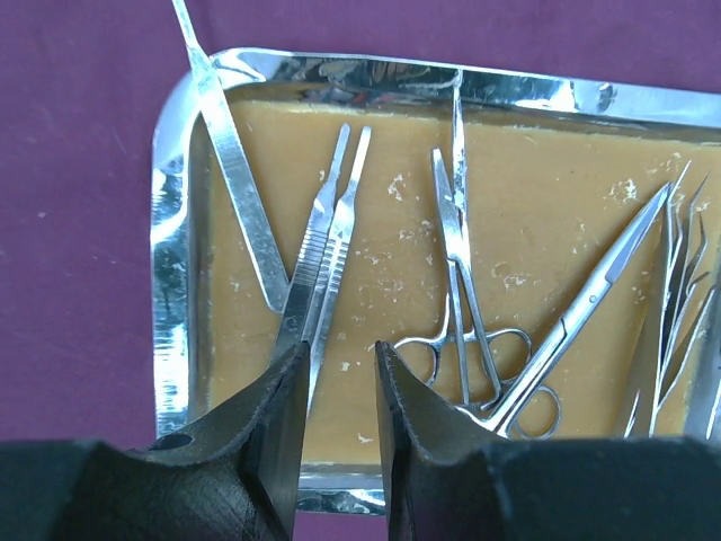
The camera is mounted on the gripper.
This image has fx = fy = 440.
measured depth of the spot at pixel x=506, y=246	7 in.
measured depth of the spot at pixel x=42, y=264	7 in.
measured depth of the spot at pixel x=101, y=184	7 in.
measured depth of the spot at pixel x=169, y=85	7 in.
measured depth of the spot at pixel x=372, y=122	7 in.
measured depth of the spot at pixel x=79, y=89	6 in.
